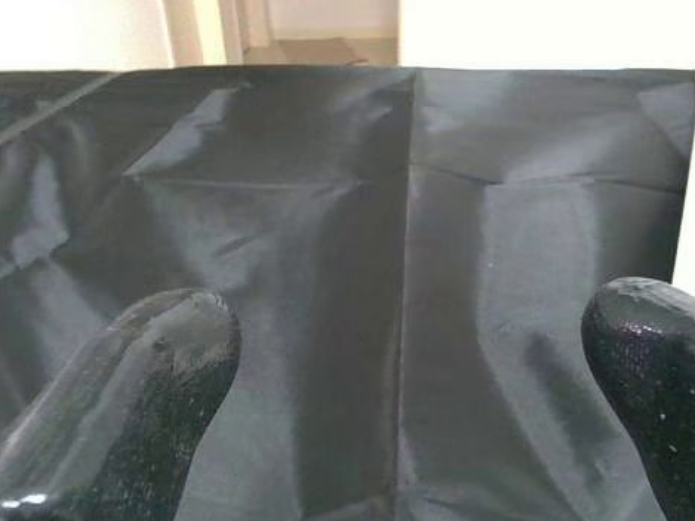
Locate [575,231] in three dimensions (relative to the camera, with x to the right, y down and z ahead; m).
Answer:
(0.105, -0.013, 0.275)

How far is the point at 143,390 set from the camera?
0.07 m

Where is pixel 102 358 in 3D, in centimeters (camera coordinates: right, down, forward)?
(-2.9, 1.2, 7.1)

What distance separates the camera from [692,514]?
7.2 centimetres

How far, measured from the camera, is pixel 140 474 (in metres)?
0.07

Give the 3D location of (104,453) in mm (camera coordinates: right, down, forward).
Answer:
(-25, 20, 61)

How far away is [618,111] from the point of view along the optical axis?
1.350ft

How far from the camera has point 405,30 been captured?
0.68 m

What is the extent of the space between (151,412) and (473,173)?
11.07 inches

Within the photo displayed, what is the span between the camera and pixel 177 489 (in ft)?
0.27

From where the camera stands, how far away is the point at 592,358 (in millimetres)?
100

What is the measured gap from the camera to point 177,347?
80 mm

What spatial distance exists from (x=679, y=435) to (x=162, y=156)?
329 mm

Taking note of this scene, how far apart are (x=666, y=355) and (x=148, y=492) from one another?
6.6 centimetres

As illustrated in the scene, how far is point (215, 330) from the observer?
9.2cm

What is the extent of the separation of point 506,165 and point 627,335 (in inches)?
10.40

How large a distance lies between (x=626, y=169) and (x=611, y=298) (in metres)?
0.27
